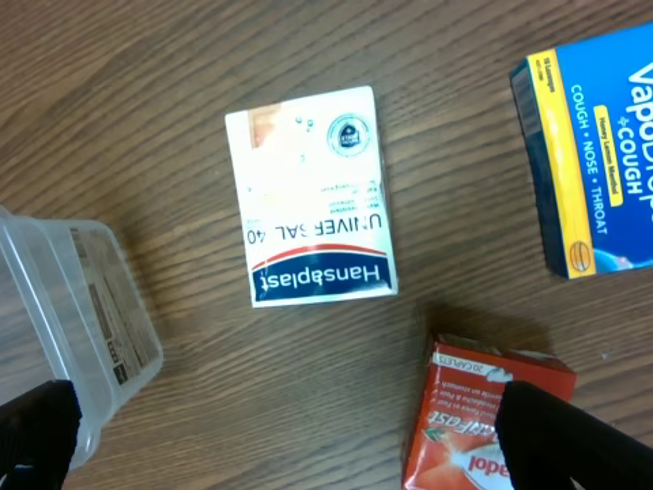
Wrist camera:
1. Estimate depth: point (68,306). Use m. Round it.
0.20 meters from the camera.
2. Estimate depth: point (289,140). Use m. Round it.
Point (289,140) sits about 0.23 meters away.
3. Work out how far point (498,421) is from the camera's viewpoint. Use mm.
Looks like 99 millimeters.
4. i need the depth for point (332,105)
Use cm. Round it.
About 23 centimeters.
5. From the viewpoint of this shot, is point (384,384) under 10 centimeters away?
No.
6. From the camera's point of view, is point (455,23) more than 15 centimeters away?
Yes.
